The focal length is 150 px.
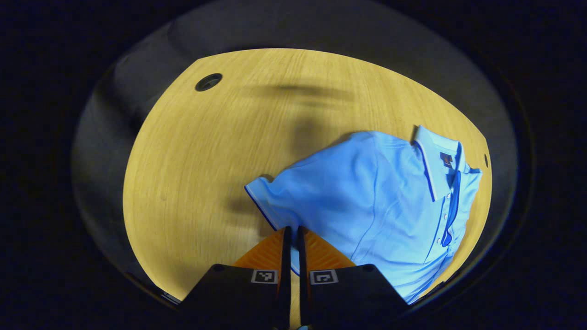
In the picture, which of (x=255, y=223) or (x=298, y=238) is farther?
(x=255, y=223)

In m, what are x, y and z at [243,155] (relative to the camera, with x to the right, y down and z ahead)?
(-0.057, -0.013, 0.160)

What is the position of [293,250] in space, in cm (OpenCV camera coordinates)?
(0.1, 9.3, 12.0)

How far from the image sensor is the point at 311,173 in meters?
0.15

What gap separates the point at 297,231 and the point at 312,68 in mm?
280

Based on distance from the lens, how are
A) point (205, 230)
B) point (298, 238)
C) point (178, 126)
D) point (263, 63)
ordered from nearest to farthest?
point (298, 238), point (205, 230), point (178, 126), point (263, 63)

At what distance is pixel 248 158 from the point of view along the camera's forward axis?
0.16 m

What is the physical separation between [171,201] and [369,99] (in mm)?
334

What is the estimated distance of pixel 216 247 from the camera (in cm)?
12.9

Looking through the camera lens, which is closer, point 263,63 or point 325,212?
point 325,212

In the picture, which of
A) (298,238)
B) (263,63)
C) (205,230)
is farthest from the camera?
(263,63)

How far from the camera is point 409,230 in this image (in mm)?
125

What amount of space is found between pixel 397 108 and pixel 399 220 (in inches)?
7.72

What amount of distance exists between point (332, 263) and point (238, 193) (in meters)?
0.12

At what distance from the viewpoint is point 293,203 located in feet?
0.46

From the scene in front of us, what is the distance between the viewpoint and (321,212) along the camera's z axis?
0.451ft

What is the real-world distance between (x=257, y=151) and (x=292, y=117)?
0.215ft

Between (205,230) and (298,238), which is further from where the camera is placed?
(205,230)

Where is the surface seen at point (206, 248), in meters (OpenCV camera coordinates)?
(-0.105, 0.115, 0.128)

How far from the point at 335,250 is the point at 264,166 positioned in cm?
11.6

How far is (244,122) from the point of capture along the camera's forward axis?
0.566ft

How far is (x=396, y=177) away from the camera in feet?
0.48

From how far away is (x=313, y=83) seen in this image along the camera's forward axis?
195 millimetres
